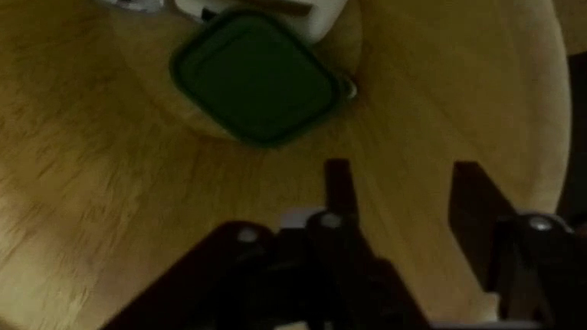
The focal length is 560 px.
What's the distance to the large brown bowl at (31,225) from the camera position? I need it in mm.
around 315 millimetres
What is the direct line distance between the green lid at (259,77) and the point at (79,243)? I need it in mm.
around 142 millimetres
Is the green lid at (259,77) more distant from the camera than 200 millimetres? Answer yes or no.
yes
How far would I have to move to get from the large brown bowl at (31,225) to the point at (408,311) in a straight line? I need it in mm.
around 277 millimetres
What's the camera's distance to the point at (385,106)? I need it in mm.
around 314 millimetres
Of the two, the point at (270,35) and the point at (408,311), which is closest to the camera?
the point at (408,311)
